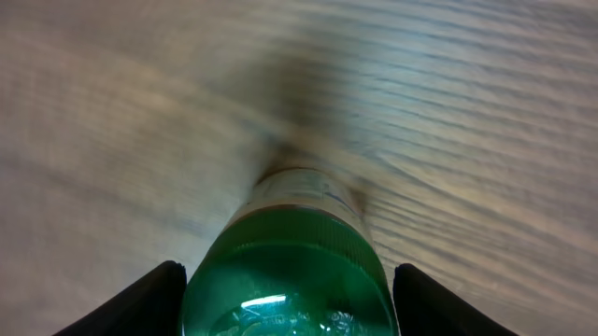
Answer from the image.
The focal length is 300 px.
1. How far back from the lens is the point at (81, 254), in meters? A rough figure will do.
Approx. 0.18 meters.
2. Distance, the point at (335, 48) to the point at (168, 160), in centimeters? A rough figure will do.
Approx. 11 centimeters.
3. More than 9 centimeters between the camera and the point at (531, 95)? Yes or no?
Yes.
